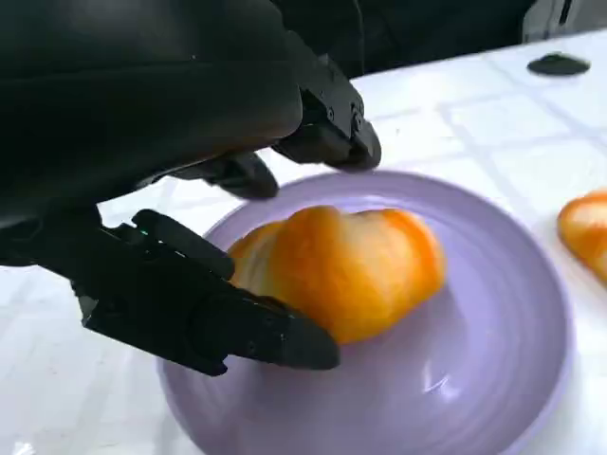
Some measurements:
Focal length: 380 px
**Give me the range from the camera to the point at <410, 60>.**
The estimated depth of the point at <410, 60> from the camera is 619 mm.

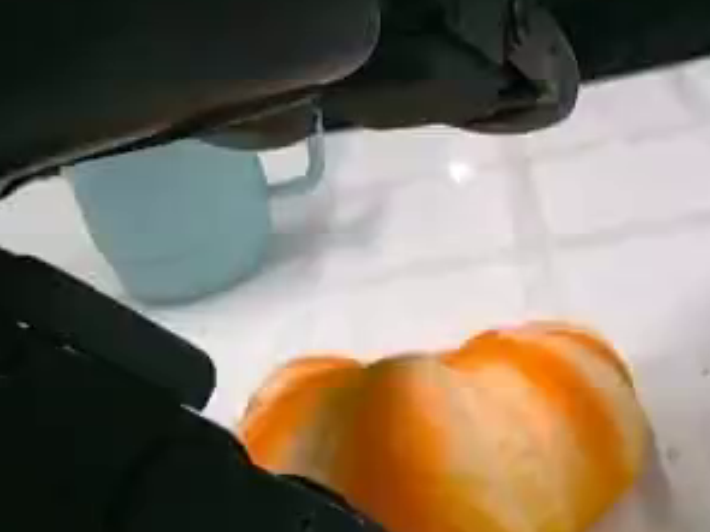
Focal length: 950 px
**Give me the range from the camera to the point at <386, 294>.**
The estimated depth of the point at <386, 294> from the camera is 351 mm.

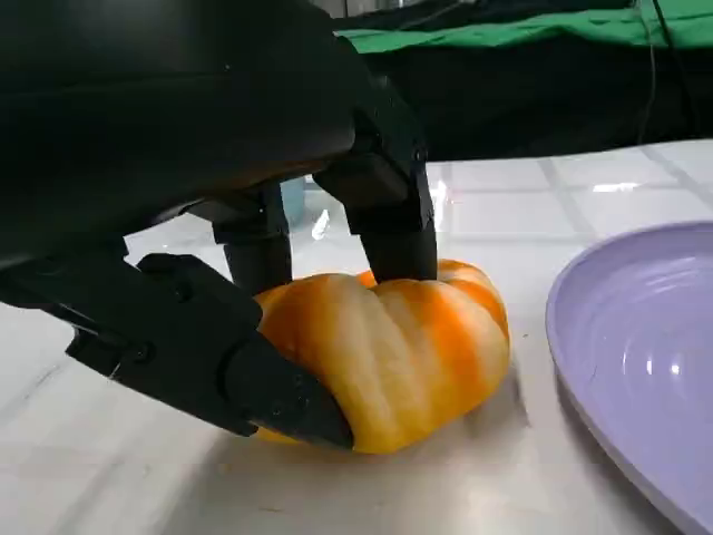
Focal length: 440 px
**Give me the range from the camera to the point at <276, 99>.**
The estimated depth of the point at <276, 99> from the camera is 74 mm.

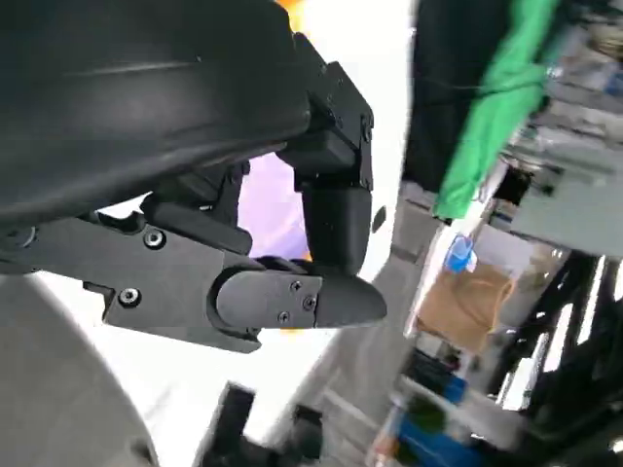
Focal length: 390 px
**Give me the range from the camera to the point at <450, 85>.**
The estimated depth of the point at <450, 85> from the camera is 744 mm.

